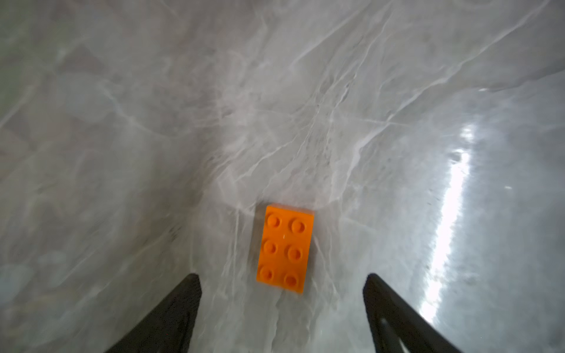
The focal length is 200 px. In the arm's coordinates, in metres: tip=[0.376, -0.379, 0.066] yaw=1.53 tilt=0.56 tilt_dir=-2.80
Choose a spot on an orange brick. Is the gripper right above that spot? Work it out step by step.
Orange brick: at (285, 247)
Going straight down, the gripper lands at: (292, 261)
Error right in the image ≈ -0.005 m
Error up in the image ≈ 0.008 m
Image right, in the arm's axes = (cos(yaw), sin(yaw)) = (cos(1.53), sin(1.53)) = (0.041, 0.999)
Image up, in the arm's axes = (-sin(yaw), cos(yaw)) = (-0.999, 0.041)
Move = error right * image right + error up * image up = -0.005 * (0.041, 0.999) + 0.008 * (-0.999, 0.041) = (-0.008, -0.005) m
New position = tip + move = (0.376, -0.379) + (-0.008, -0.005) = (0.368, -0.384) m
Length of the move = sqrt((-0.008)^2 + (-0.005)^2) = 0.009 m
Lined up (within 0.02 m)? 0.009 < 0.02, so yes
